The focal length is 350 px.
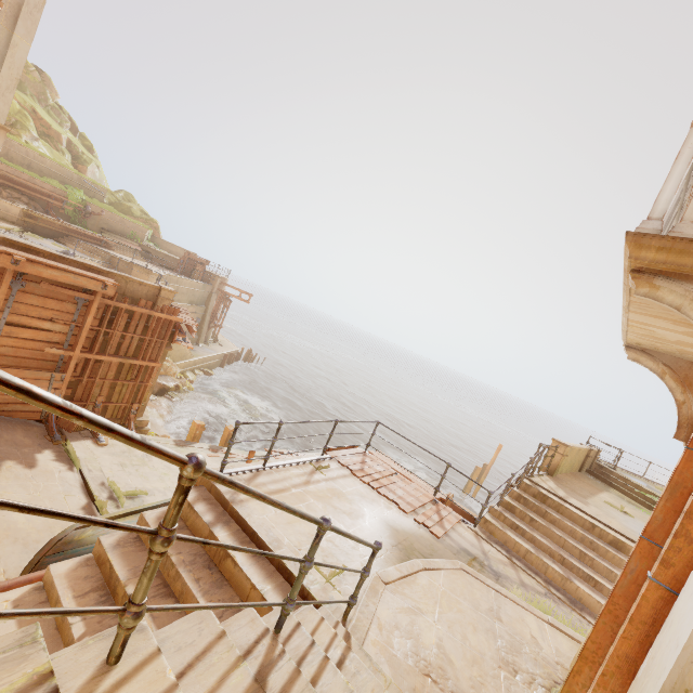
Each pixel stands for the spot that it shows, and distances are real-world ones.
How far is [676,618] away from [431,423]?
195 feet

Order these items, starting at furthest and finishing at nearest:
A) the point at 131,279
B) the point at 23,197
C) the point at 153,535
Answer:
the point at 23,197 → the point at 131,279 → the point at 153,535

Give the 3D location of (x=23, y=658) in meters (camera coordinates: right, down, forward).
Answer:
(-1.16, 1.12, 1.24)

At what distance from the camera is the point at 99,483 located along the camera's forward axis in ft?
30.8

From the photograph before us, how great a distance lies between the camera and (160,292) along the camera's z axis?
1241 cm

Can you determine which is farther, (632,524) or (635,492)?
(635,492)

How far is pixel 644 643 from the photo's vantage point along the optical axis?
261 centimetres

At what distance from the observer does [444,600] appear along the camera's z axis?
195 inches

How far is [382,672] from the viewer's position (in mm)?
3262

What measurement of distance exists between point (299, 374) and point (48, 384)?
141 feet

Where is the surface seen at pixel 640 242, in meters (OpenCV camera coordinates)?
(2.12, -0.75, 2.50)

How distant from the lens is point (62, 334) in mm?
10531

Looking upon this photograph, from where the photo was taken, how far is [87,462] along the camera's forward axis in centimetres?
990

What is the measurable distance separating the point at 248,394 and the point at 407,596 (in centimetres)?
3088

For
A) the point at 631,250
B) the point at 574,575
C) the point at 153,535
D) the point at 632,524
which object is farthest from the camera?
the point at 632,524

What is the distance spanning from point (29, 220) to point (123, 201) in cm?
1766

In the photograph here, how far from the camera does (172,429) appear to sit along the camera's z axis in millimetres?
19969

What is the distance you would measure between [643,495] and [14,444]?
21.8 metres

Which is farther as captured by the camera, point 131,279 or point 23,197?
point 23,197

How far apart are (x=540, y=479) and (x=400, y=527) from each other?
243 inches

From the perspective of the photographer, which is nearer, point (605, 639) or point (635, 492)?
point (605, 639)

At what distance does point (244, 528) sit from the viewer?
5.09 metres

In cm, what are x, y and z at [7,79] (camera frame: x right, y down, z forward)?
(-1562, -1228, 1595)
